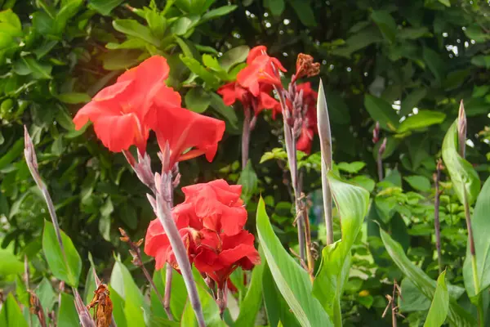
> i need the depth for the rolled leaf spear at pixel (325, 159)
About 109 cm.
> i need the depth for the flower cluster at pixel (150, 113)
About 104 cm.
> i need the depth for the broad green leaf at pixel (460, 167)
About 143 cm.
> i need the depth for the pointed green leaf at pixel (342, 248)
About 109 cm.
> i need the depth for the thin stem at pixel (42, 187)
About 118 cm.
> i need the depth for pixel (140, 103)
About 105 cm.
